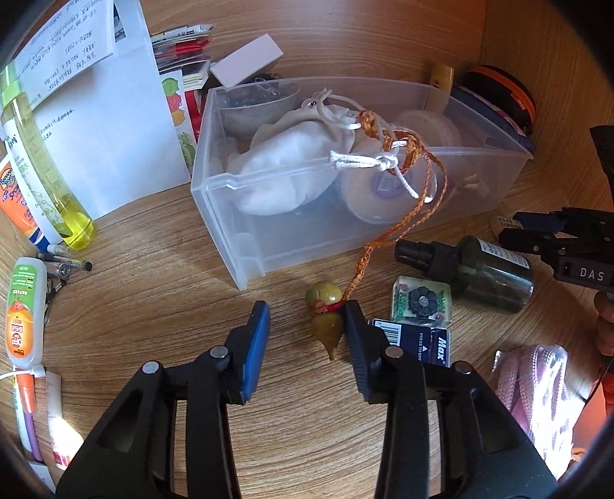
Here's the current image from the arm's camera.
Please tell me the depth of pixel [296, 306] as seen from the camera. Measure in mm. 131 mm
Pixel [129, 129] and pixel [124, 165]: which one is nearer to the camera? pixel [129, 129]
Tell me how far into the scene pixel [461, 157] sits, measured from the camera. Measure in mm. 104 mm
From the camera, how far is pixel [286, 205]? Measure in mm. 98 mm
